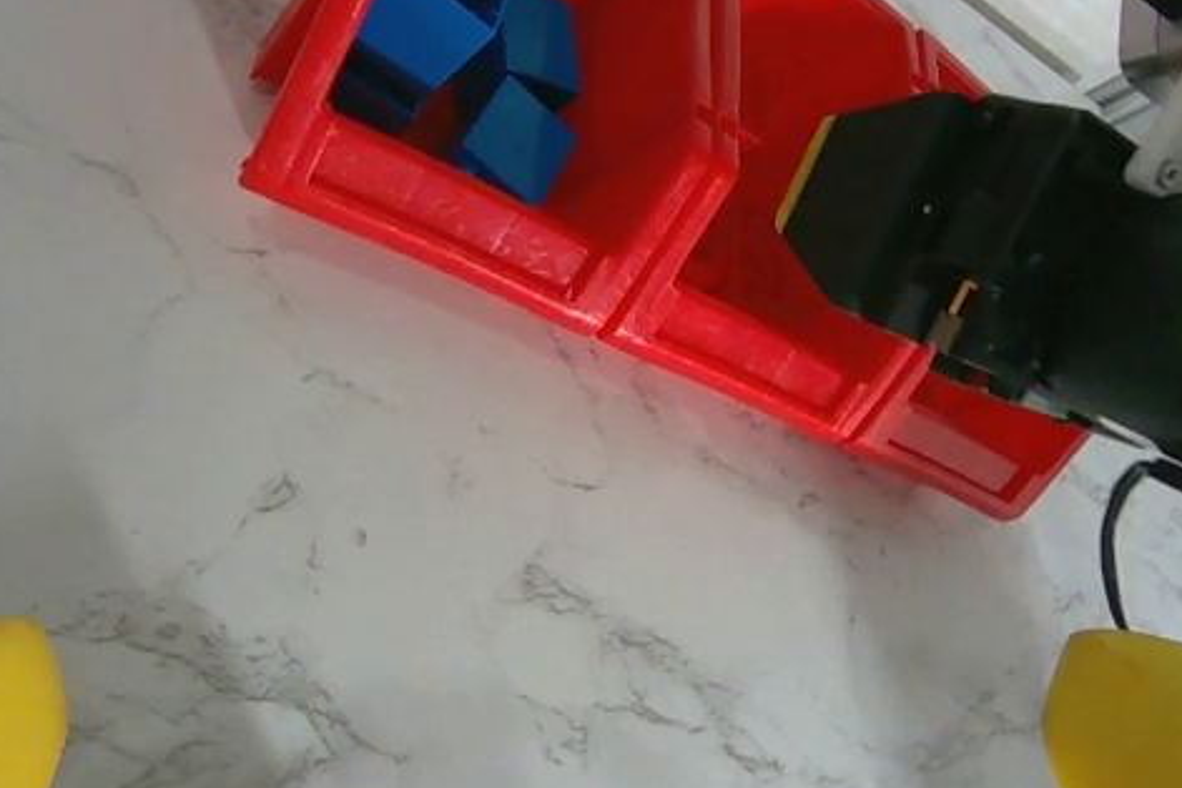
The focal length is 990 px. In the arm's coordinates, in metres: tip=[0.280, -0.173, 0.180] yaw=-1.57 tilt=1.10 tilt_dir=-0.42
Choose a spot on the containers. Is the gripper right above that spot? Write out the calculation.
Containers: at (447, 224)
Where the gripper would land: (85, 748)
Offset right in the image: about 0.063 m
Offset up in the image: about 0.144 m
Image right, in the arm's axes = (cos(yaw), sin(yaw)) = (cos(-1.57), sin(-1.57)) = (0.001, -1.000)
Image up, in the arm's axes = (-sin(yaw), cos(yaw)) = (1.000, 0.001)
Move = offset right * image right + offset up * image up = 0.063 * (0.001, -1.000) + 0.144 * (1.000, 0.001) = (0.144, -0.063) m
Goal = tip + move = (0.280, -0.173) + (0.144, -0.063) = (0.424, -0.236) m
Distance to move = sqrt(0.144^2 + (-0.063)^2) = 0.157 m
Lined up (within 0.02 m)? 0.157 >= 0.02, so no
